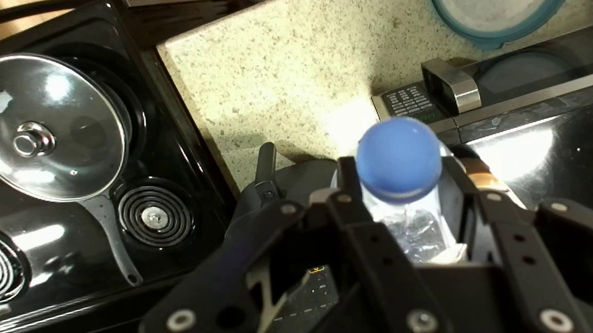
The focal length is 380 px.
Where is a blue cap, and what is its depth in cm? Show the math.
Position in the image: (400, 156)
Opposite edges: (356, 160), (441, 160)
Span in the image = 441 − 356 = 85 px
Actual span ≈ 3.4 cm
Distance from the camera = focal length × actual span ÷ span in the image = 380 × 3.4 ÷ 85 = 15.2 cm
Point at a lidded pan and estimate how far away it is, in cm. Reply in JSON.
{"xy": [57, 128], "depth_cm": 63.2}
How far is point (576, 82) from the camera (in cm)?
48.5
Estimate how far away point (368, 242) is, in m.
0.097
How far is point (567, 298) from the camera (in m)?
0.075
